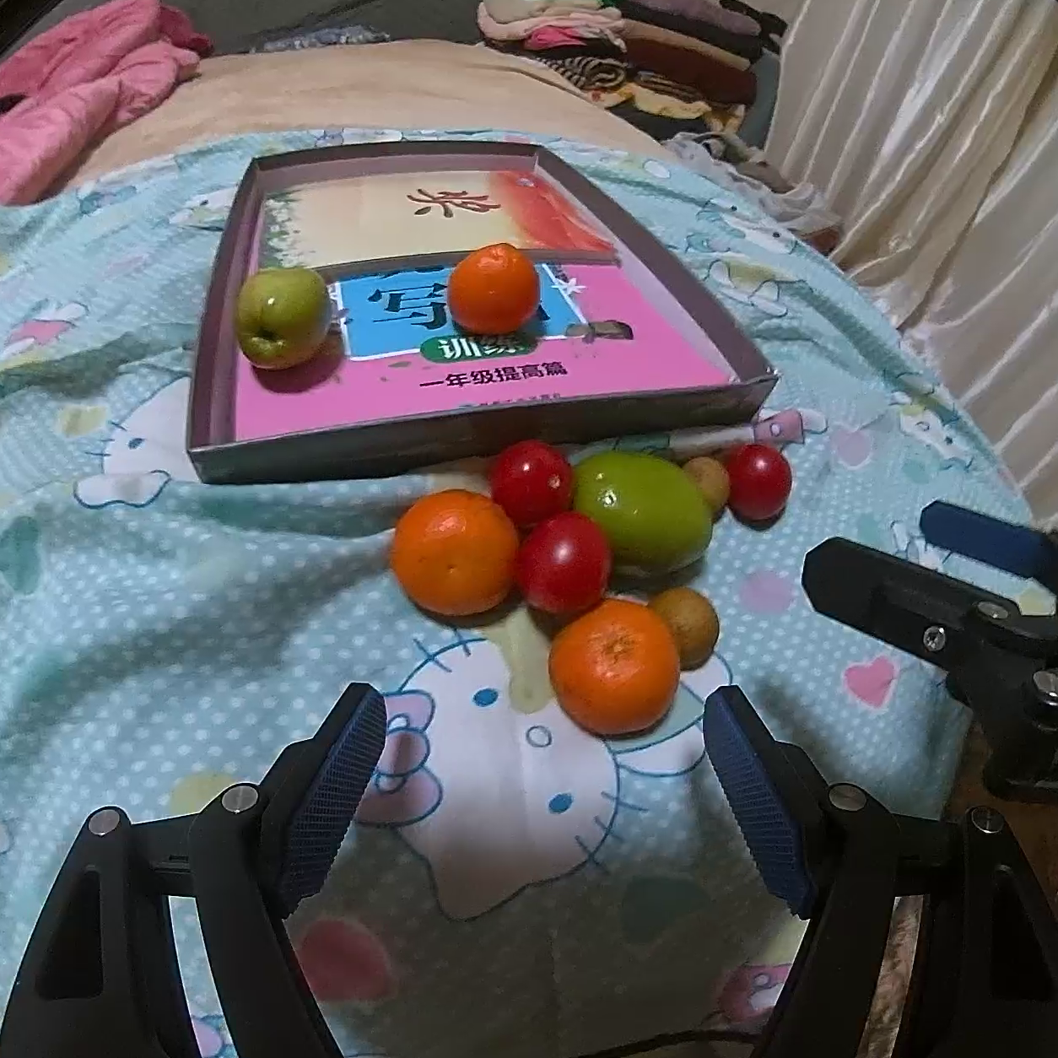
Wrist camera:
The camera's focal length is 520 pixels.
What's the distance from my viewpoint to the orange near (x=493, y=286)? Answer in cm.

19.2 cm

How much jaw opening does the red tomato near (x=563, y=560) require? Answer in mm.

29 mm

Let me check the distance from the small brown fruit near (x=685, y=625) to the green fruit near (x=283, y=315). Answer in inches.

7.0 in

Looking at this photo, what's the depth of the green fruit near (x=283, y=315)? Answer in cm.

15.7 cm

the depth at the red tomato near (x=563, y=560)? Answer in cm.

14.6 cm

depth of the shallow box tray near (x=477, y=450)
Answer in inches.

6.5 in

